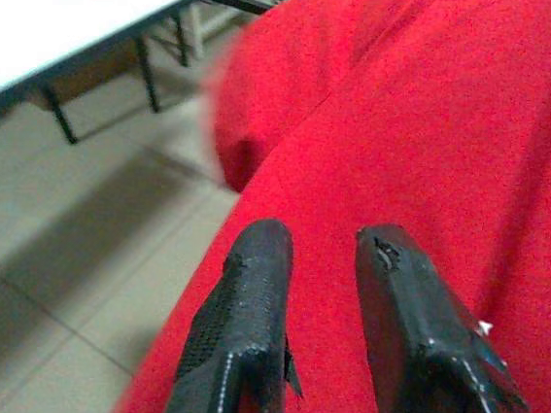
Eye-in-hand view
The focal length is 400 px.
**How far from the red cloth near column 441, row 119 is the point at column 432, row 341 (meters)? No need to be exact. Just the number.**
0.15

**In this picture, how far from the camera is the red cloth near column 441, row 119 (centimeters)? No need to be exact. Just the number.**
18

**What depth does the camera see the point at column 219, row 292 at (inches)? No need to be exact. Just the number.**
3

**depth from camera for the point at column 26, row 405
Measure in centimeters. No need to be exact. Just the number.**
81

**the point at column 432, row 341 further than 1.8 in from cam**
Yes

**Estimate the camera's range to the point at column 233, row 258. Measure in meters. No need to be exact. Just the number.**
0.08

